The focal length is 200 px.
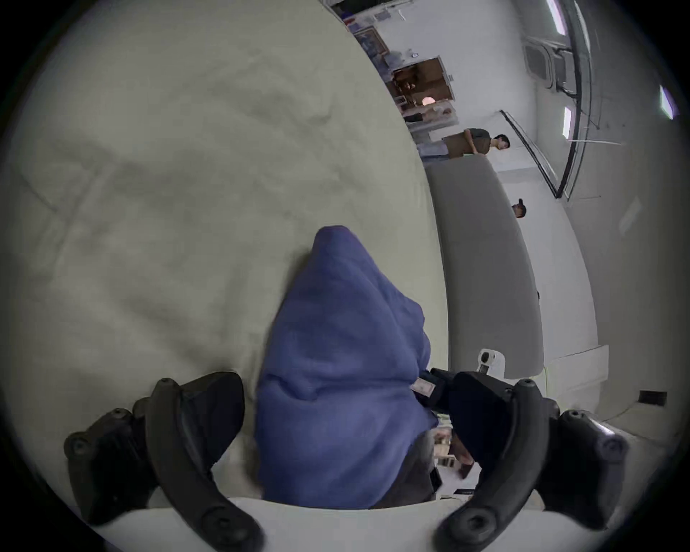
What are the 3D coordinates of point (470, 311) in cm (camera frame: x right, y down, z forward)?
(60.4, 17.0, 86.4)

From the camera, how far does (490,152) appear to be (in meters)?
5.71

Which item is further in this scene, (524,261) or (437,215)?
(437,215)

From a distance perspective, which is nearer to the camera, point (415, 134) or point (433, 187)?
point (433, 187)

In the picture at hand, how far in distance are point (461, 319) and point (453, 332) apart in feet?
0.25

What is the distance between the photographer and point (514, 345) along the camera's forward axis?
2.274ft

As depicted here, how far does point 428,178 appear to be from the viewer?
127.3 centimetres

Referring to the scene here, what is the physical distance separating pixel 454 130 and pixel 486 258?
7.62 m

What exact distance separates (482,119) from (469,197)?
24.297 ft

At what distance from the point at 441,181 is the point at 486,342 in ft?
3.45

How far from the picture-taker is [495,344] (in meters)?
0.75

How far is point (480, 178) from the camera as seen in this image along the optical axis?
104.4cm

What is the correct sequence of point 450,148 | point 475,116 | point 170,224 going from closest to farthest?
point 170,224 → point 450,148 → point 475,116

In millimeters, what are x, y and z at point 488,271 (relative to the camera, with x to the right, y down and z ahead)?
(723, -28, 872)

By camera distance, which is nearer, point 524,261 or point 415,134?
point 524,261

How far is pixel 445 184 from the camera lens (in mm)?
1182

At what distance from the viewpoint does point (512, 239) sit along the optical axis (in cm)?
83.8

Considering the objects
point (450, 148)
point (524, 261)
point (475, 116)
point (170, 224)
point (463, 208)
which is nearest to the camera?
point (170, 224)

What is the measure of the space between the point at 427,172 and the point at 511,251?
0.82 metres

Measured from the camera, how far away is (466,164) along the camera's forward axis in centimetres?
112.9

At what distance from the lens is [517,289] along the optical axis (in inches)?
29.98

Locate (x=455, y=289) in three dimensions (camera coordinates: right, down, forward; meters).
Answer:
(0.559, 0.063, 0.946)

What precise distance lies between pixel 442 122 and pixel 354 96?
660.2 centimetres
